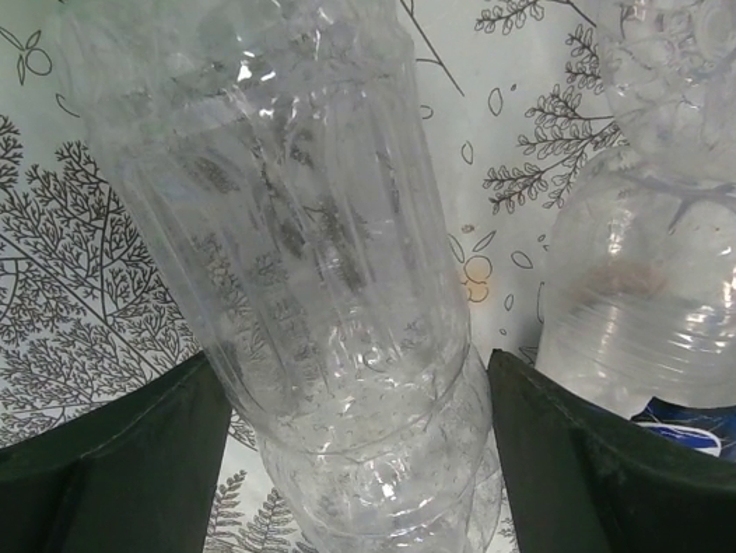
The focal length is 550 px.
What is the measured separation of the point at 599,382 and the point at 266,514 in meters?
0.132

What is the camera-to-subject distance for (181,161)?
0.120 meters

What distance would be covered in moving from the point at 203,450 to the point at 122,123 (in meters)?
0.075

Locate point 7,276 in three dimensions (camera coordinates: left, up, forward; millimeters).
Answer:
(99, 0, 149)

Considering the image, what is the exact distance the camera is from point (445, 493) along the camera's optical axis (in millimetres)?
157

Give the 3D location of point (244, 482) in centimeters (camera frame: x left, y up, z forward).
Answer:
(4.4, -7.4, 19.3)

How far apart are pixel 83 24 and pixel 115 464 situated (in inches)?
3.85

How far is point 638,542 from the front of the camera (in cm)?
6.5

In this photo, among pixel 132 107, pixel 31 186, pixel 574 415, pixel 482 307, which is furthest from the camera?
pixel 482 307

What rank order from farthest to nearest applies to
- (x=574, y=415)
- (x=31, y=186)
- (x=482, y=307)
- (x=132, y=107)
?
(x=482, y=307)
(x=31, y=186)
(x=132, y=107)
(x=574, y=415)

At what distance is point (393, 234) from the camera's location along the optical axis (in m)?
0.141

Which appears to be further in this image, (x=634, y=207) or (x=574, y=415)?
(x=634, y=207)

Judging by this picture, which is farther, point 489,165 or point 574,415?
point 489,165

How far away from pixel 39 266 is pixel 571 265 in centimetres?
14.1

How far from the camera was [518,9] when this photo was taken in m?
0.141

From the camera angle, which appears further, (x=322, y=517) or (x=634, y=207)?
(x=322, y=517)

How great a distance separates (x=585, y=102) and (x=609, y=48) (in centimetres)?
1.5

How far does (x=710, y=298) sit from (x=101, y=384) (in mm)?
167

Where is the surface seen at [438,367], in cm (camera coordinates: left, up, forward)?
(-2.0, -2.6, 15.4)

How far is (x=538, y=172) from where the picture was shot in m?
0.161

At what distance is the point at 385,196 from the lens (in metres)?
0.138

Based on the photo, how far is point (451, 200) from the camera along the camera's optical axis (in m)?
0.161

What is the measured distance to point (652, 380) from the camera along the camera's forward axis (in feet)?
0.416
